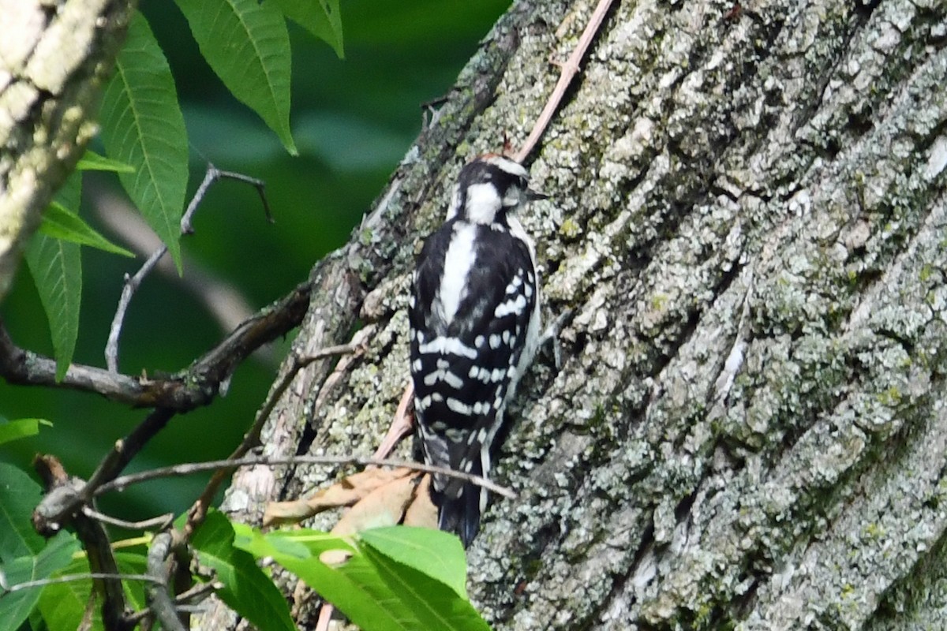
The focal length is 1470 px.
wondering how long the green leaf at pixel column 148, row 132 is The estimated length of the green leaf at pixel column 148, row 132 is 98 millimetres.
wondering how long the thin twig at pixel column 297, row 459 is The estimated length of the thin twig at pixel column 297, row 459 is 137 millimetres.
narrower than 14 millimetres, the green leaf at pixel column 148, row 132? No.
